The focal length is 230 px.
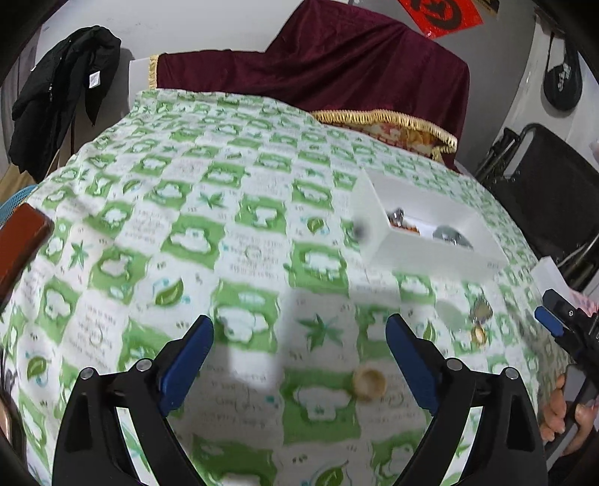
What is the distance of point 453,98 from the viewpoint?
351mm

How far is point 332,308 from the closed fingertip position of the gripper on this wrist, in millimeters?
30

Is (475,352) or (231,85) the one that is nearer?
(475,352)

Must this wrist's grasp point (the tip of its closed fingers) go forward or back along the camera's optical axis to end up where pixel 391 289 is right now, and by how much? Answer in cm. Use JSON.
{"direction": "forward", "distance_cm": 4.5}

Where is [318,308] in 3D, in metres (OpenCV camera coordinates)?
(0.012, 0.035, 0.148)

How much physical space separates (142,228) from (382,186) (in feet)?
0.767

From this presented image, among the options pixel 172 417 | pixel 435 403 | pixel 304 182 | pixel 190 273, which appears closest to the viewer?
pixel 435 403

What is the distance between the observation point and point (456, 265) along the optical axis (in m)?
0.186

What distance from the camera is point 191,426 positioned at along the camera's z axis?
0.080 metres

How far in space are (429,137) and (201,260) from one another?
57.5cm

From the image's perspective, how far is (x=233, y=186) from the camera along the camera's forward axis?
210mm

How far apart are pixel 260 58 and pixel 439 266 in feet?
1.469

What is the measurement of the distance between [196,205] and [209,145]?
0.441 feet

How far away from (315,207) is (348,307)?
0.347 ft

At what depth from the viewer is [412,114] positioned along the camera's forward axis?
393mm

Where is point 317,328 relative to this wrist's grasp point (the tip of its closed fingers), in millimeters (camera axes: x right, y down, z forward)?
(11, 12, 8)

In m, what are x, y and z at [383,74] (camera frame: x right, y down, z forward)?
(0.173, -0.372, 0.345)

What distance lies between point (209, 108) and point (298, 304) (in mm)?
428

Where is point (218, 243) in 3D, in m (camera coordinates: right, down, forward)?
(-0.060, -0.008, 0.160)

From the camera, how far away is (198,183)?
0.663 feet

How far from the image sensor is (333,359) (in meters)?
0.127

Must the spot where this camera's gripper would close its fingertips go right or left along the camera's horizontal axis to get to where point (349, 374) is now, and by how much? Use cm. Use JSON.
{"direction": "right", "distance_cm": 3.0}

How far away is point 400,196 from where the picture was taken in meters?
0.238

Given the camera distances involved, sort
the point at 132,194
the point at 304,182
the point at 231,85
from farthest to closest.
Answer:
the point at 231,85 > the point at 304,182 > the point at 132,194

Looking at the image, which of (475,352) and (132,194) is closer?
(475,352)

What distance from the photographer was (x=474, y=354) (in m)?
0.148

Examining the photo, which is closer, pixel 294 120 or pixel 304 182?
pixel 304 182
